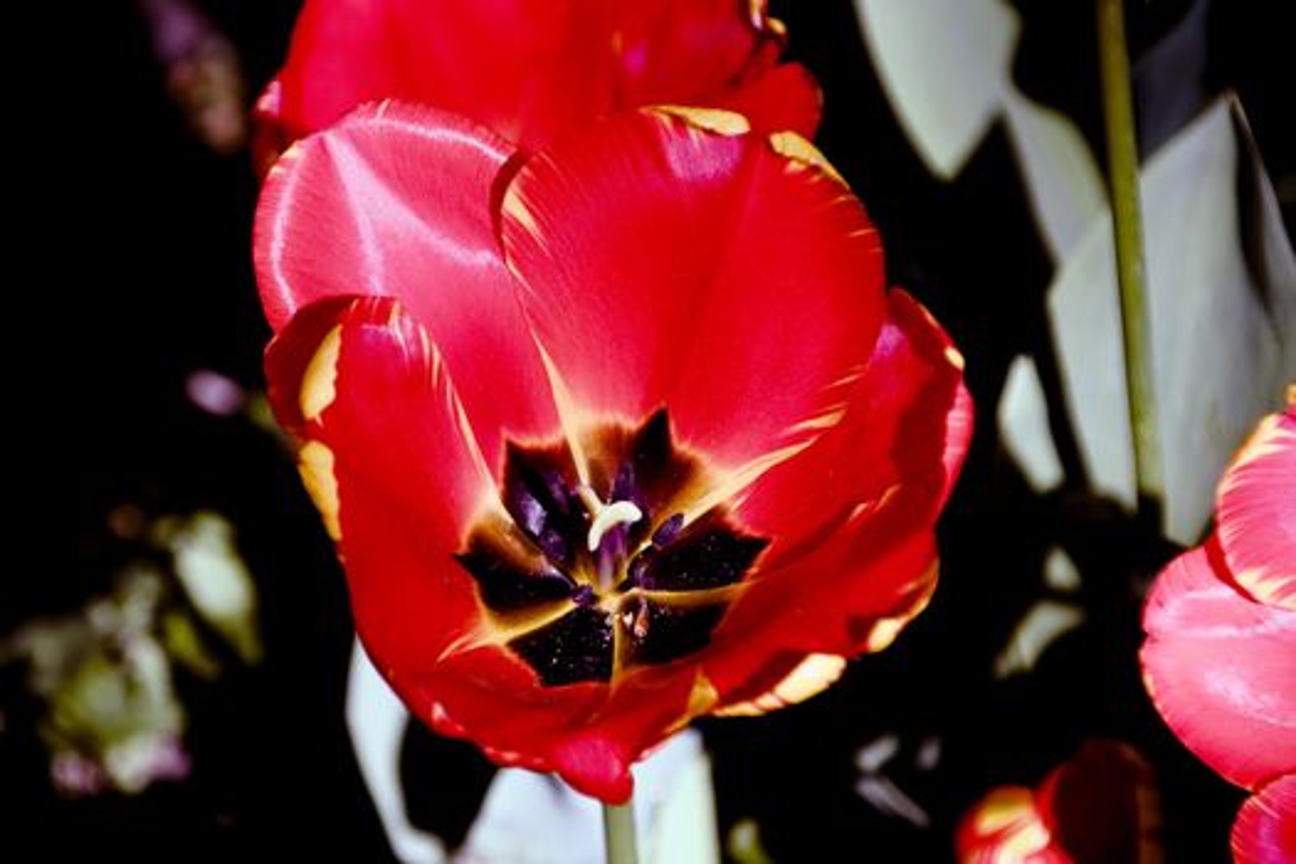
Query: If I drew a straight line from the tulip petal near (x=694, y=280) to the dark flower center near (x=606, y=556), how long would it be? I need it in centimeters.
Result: 4.7
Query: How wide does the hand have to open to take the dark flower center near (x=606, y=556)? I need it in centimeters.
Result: 3.5
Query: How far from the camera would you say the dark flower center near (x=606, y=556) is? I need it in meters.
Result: 0.364
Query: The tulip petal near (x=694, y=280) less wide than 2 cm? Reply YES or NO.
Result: NO.
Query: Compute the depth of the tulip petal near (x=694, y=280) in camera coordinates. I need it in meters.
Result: 0.335
